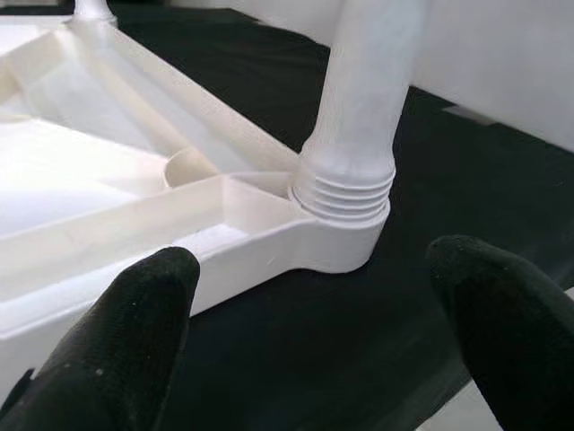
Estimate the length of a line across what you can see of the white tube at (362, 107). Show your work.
Real size: about 3.7 cm
Edges: (322, 100), (399, 115)
Size in pixels = sqrt((399 - 322)^2 + (115 - 100)^2) = 78 px
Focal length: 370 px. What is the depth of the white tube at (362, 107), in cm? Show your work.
Depth = focal length * real size / size in pixels = 370 * 3.7 / 78 = 17.6 cm
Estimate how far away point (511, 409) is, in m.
0.070
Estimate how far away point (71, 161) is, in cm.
21.3
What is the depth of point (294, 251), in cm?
19.1
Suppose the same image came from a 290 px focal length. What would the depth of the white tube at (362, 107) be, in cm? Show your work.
Depth = focal length * real size / size in pixels = 290 * 3.7 / 78 = 13.8 cm
